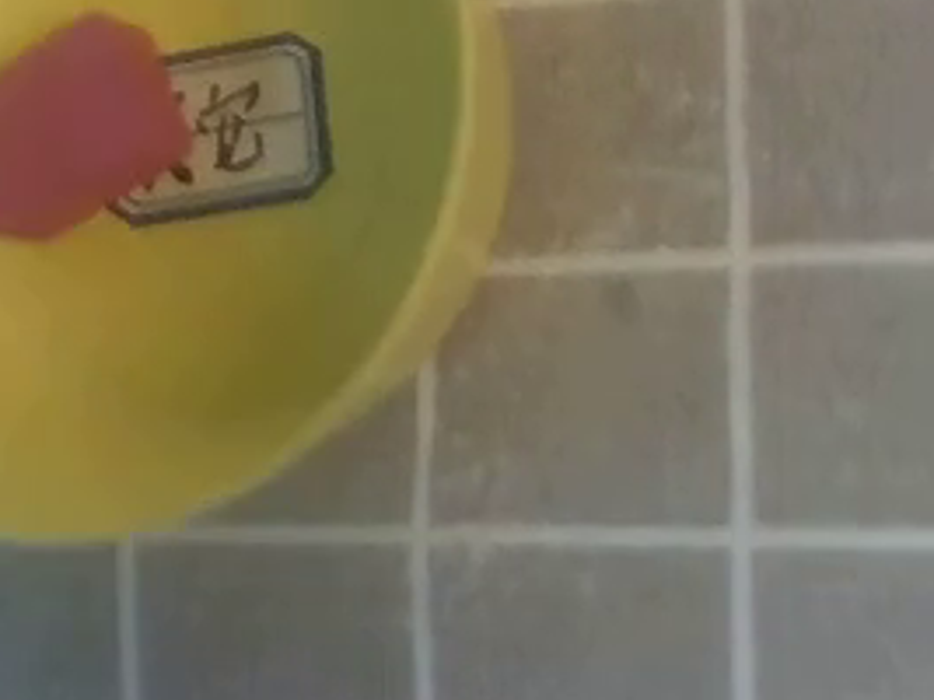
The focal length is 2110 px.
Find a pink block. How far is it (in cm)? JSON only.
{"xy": [78, 120], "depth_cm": 31.6}
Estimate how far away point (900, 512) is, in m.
0.288
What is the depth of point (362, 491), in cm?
31.4
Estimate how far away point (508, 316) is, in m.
0.308
